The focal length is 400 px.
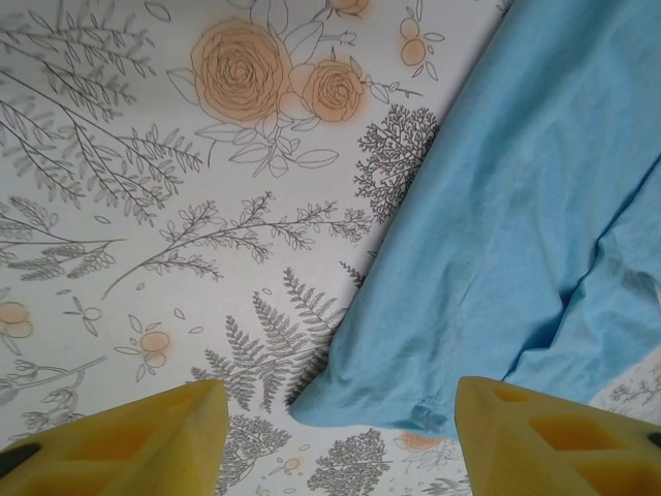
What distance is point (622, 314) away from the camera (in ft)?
0.990

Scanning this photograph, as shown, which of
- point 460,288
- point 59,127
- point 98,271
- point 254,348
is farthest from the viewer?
point 460,288

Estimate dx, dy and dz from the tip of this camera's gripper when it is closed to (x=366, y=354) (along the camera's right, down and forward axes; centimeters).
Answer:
(1.7, 2.7, 13.9)

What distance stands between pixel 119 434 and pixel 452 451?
0.943ft

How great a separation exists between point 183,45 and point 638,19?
24.0 cm

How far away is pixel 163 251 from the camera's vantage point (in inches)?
7.05

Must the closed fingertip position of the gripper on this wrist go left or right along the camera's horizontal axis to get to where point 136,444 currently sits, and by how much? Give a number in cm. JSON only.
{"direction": "left", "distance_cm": 3.7}

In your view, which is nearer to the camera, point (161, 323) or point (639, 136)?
point (161, 323)

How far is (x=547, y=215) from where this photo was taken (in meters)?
0.244

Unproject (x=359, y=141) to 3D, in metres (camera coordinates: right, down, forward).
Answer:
(0.012, -0.051, 0.192)

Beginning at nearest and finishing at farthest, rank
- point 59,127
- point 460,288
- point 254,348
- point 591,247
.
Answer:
point 59,127 → point 254,348 → point 460,288 → point 591,247

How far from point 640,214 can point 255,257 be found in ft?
0.860

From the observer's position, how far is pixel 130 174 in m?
0.164

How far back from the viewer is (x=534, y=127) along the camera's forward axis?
0.208 metres

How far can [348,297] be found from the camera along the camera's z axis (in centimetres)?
22.1

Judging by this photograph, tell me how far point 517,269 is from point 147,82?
226 mm

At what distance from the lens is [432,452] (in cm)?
29.2

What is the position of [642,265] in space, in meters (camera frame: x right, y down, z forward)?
(0.226, 0.012, 0.291)

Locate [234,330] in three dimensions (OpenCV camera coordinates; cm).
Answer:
(-5.0, 4.1, 20.4)

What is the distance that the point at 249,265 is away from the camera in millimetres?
195

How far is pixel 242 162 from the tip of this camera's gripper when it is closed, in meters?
0.118

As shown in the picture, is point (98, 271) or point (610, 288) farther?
point (610, 288)

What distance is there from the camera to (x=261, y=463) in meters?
0.240

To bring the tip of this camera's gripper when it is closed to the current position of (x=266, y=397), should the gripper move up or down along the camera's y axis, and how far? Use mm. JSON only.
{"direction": "down", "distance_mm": 49}

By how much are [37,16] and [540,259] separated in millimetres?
276

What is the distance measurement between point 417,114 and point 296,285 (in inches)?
4.13

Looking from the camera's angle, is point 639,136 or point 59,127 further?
point 639,136
